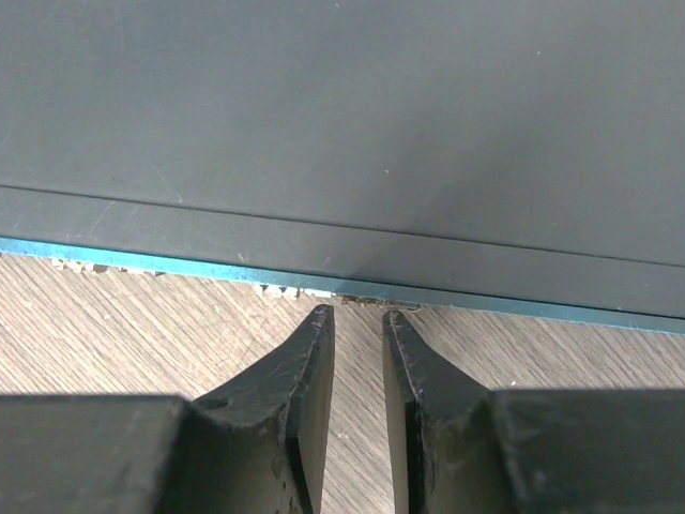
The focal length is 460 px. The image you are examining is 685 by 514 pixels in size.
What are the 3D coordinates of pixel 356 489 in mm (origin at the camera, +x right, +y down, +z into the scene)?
(6, 96, 188)

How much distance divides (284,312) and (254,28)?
0.333 ft

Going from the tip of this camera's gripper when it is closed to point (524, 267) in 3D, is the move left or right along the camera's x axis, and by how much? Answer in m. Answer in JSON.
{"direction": "right", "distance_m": 0.050}

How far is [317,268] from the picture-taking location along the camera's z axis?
14.0 cm

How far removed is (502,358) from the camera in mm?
180

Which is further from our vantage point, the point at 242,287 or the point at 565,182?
the point at 242,287

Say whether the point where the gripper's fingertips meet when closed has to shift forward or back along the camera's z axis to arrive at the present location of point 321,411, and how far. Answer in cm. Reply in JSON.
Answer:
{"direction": "back", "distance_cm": 4.2}

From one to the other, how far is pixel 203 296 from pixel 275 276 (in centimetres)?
5.9

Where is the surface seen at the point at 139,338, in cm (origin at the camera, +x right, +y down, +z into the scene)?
(-8.2, 3.3, 19.1)

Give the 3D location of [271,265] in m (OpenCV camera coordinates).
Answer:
(-0.021, 0.002, 0.141)

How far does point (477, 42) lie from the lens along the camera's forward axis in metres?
0.132

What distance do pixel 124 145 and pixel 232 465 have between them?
119 millimetres

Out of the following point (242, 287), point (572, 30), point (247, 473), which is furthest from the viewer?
point (242, 287)

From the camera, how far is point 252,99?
5.39 inches

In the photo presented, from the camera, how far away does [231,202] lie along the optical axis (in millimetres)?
140

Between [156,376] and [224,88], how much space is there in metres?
0.119

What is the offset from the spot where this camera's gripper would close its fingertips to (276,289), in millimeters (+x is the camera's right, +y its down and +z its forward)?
(-30, -7, 31)

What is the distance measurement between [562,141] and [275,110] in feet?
0.277

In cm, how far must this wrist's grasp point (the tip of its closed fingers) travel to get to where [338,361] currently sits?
4.3

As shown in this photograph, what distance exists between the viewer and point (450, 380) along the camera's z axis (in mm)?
84

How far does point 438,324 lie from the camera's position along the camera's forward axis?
7.15 inches

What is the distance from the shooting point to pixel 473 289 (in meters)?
0.137

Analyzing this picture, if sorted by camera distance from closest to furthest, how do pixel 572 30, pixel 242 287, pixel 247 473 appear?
pixel 247 473 → pixel 572 30 → pixel 242 287

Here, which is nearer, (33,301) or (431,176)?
(431,176)

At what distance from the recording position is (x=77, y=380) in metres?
0.194

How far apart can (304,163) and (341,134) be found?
14 millimetres

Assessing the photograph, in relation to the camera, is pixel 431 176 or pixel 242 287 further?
pixel 242 287
